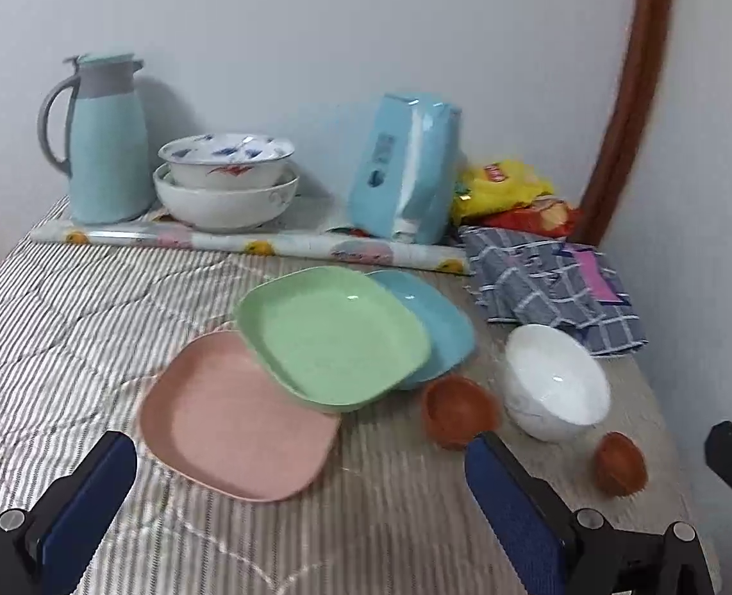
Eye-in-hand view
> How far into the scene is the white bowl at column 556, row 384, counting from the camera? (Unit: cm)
37.2 cm.
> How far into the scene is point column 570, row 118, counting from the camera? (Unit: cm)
61.4 cm.
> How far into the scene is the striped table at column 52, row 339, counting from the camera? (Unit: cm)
29.9 cm.
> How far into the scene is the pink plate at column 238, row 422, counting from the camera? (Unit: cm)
28.6 cm.
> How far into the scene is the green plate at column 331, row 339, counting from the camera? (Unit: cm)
34.0 cm.
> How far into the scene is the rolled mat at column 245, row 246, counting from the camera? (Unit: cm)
45.6 cm.
